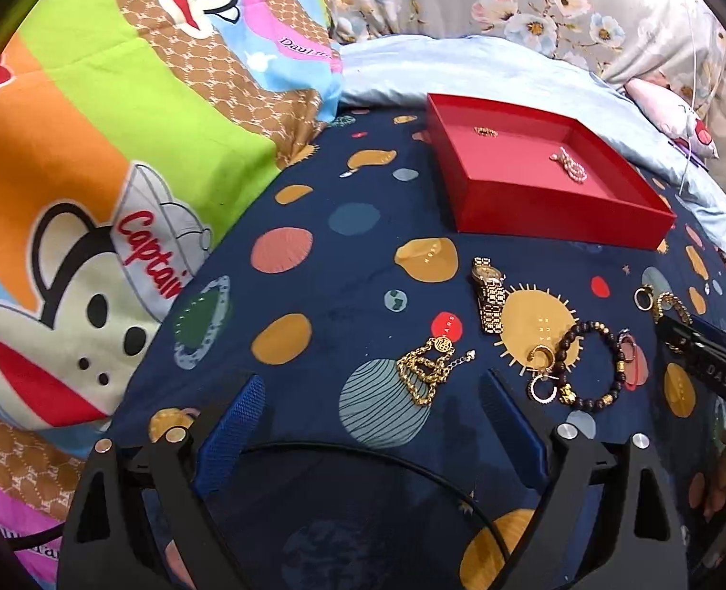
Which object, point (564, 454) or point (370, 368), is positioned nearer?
point (564, 454)

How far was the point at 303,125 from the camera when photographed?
1.060 ft

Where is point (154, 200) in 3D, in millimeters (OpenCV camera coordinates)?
(-146, -65, 160)

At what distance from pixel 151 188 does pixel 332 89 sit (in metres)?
0.34

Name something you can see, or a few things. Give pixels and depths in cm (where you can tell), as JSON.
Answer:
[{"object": "colourful monkey-print blanket", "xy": [107, 171]}, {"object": "gold chain", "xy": [429, 366]}, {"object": "red tray", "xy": [555, 218], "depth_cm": 18.5}, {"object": "gold watch", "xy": [490, 295], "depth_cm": 16.5}, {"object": "dark bead bracelet", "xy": [594, 362]}]

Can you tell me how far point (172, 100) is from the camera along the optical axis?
0.18m

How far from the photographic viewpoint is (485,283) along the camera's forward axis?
0.17 metres

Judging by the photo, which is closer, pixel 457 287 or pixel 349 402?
pixel 349 402

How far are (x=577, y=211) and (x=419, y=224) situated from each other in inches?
5.10

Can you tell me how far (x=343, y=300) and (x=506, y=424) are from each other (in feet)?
0.40

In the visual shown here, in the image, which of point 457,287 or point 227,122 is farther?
point 227,122

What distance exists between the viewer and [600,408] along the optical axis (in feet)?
0.40

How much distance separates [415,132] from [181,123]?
0.28 m

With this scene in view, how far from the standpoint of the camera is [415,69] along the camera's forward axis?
0.44m

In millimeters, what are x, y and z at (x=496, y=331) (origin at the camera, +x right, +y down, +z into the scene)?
(78, 22, 160)

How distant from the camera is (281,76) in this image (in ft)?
1.09

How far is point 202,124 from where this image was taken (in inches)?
8.13

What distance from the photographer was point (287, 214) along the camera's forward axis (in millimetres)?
240
